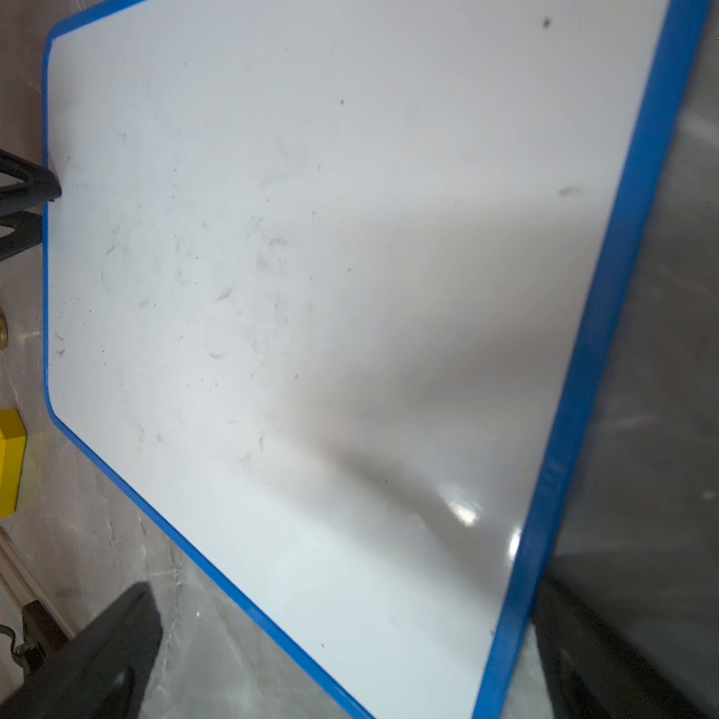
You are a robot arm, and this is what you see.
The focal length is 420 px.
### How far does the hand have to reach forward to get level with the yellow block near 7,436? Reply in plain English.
Along where the gripper points, the separation between its tips and the yellow block near 7,436 is 0.201 meters.

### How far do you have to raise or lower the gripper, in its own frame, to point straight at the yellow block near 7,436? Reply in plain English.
The up/down move of the end effector in its own frame that lines it up with the yellow block near 7,436 is 0.099 meters down.

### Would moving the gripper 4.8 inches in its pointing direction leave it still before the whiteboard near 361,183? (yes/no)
no

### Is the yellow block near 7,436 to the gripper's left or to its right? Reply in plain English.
In the photo, the yellow block near 7,436 is found to the left of the gripper.

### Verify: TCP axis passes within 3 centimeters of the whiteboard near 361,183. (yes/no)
no

